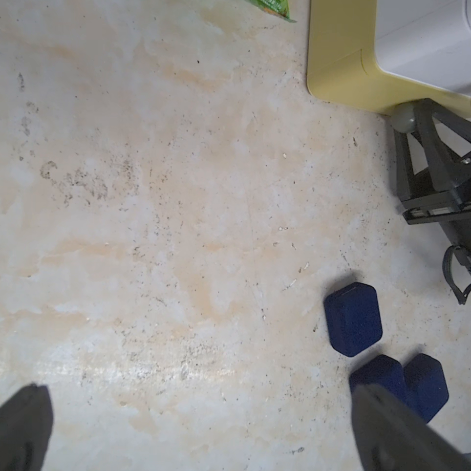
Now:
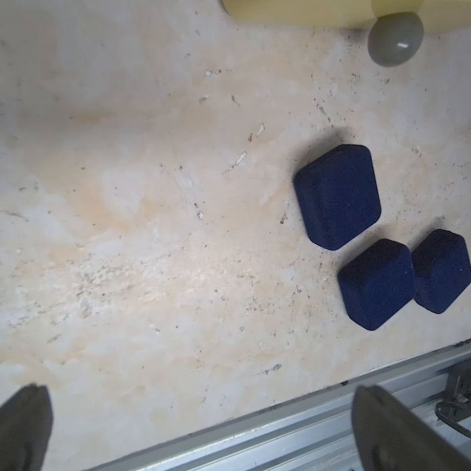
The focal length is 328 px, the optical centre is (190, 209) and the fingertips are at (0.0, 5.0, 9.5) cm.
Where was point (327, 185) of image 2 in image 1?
[348, 309]
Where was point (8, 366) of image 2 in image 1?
[128, 408]
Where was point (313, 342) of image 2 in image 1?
[328, 433]
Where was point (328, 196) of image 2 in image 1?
[348, 317]
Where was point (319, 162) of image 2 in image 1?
[342, 293]
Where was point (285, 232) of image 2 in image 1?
[315, 338]
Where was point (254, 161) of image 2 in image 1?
[300, 285]
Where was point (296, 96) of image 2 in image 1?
[329, 247]
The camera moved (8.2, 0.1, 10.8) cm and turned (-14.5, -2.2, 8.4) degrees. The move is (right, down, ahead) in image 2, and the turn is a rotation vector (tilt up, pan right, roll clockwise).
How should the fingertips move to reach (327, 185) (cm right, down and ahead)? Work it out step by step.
In image 1: (348, 309)
Lens distortion: small
Without the rotation = (348, 309) rotated by (14.5, 2.2, -8.4) degrees = (365, 200)
Disparity in x = 365 - 327 = 38 px
Pixels from centre = 365 - 190 = 175 px
Depth = (focal length · move right - pixels from centre · move ahead) / disparity = (328 · 8.2 - 175 · 10.8) / 38 = (2689.6 - 1890) / 38 = 799.6 / 38 = 21.0 cm
Right of the camera = (x - centre x) · depth / focal length = (327 - 190) · 21.0 / 328 = 8.8 cm
Down from the camera = (y - centre y) · depth / focal length = (185 - 209) · 21.0 / 328 = -1.5 cm
Offset = (right, down, depth) - fingertips = (8.8, -1.5, 21.0) - (0.0, 5.0, 9.5) = (8.8, -6.5, 11.5) cm
Would the fingertips close on that exact spot? no
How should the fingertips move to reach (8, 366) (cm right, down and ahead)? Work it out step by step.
In image 1: (128, 408)
Lens distortion: small
Without the rotation = (128, 408) rotated by (14.5, 2.2, -8.4) degrees = (168, 312)
Disparity in x = 168 - 8 = 160 px
Pixels from centre = 168 - 190 = -22 px
Depth = (focal length · move right - pixels from centre · move ahead) / disparity = (328 · 8.2 - (-22) · 10.8) / 160 = (2689.6 - (-237.6)) / 160 = 2927.2 / 160 = 18.3 cm
Right of the camera ≈ -10.2 cm
Down from the camera ≈ 8.2 cm
Offset = (right, down, depth) - fingertips = (-10.2, 8.2, 18.3) - (0.0, 5.0, 9.5) = (-10.2, 3.2, 8.8) cm
Would the fingertips close on that exact spot? no
